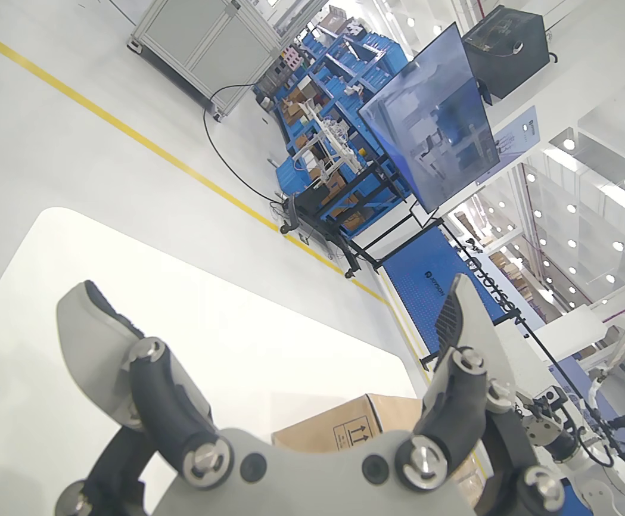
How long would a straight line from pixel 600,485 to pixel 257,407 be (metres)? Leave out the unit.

0.646

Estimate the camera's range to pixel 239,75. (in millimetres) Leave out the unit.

2680

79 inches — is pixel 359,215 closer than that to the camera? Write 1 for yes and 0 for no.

0

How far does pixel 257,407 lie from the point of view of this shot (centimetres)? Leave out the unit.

39.3

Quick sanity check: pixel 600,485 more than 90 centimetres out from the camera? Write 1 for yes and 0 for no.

0

